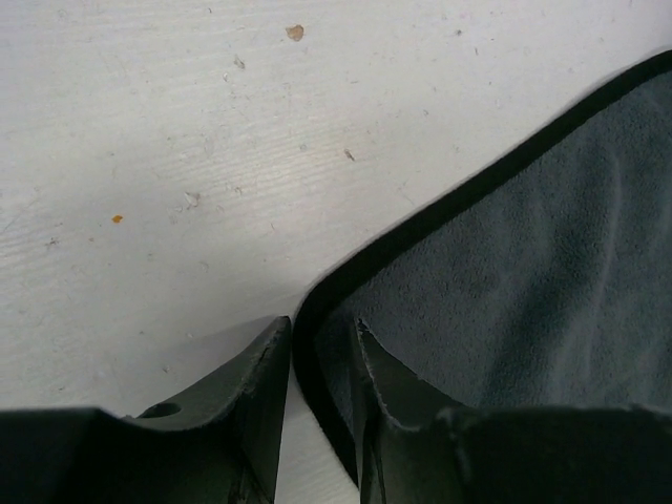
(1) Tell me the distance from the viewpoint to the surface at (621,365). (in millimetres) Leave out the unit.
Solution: 224
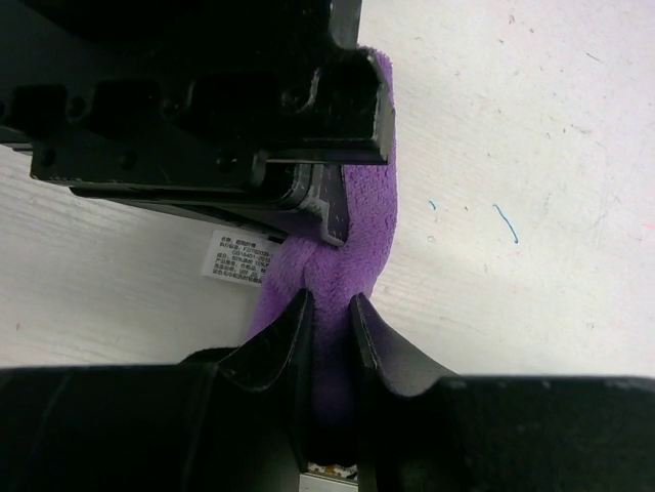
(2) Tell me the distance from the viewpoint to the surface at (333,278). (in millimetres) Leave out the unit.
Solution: 129
